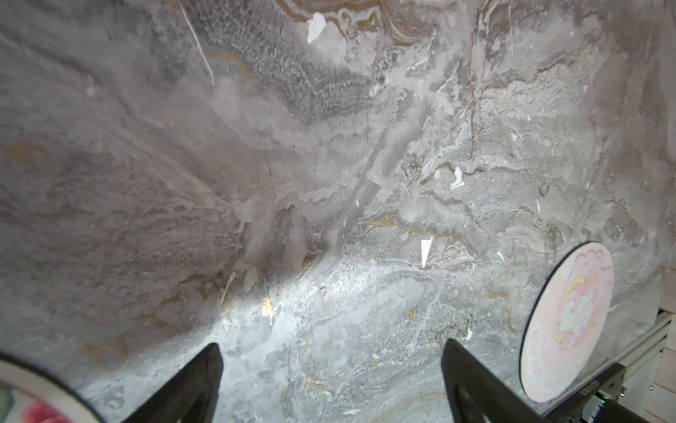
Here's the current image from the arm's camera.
| spatial distance the surface at x=480, y=40 to the surface at x=554, y=380 (cm) | 35 |
| spatial distance the surface at x=473, y=289 to the surface at x=549, y=138 (cm) | 13 |
| spatial distance the surface at x=417, y=69 to the surface at x=580, y=79 (cm) | 16 |
| more distant: the surface at x=580, y=79 or the surface at x=480, y=40 | surface at x=580, y=79 |
| camera range to the surface at x=549, y=138 (cm) | 19 |
| the surface at x=473, y=289 camera distance (cm) | 18 |
